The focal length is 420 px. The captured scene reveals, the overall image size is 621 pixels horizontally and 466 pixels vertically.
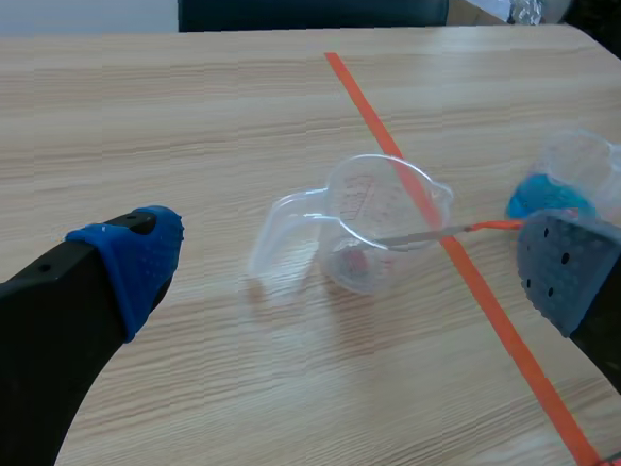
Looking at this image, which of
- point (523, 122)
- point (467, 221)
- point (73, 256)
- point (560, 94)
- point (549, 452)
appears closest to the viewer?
point (73, 256)

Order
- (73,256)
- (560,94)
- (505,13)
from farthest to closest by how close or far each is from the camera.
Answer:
1. (505,13)
2. (560,94)
3. (73,256)

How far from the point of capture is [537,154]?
1.746 ft

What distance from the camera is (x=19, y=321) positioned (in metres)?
0.065

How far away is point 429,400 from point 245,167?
0.276 meters

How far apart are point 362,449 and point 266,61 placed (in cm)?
47.6

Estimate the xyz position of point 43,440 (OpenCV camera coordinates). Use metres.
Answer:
(-0.045, 0.035, 0.070)

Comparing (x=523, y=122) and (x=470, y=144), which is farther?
(x=523, y=122)

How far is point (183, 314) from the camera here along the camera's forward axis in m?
0.324

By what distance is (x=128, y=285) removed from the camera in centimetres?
9.2

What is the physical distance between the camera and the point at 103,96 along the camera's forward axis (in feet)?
1.514

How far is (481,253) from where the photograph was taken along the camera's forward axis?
1.362ft

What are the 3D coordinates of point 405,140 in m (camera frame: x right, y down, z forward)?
(0.114, -0.111, 0.504)

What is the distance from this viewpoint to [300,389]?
305mm

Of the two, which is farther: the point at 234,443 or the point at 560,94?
the point at 560,94

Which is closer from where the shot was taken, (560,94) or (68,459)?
(68,459)

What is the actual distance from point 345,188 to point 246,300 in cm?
12.2

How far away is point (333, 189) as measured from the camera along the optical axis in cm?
32.8

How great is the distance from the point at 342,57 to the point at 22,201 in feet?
1.441

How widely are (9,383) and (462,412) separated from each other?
320mm

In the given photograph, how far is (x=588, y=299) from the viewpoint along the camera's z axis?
0.280 feet

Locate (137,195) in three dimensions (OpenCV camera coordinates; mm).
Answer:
(-160, -35, 386)

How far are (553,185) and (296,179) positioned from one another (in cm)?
24.7
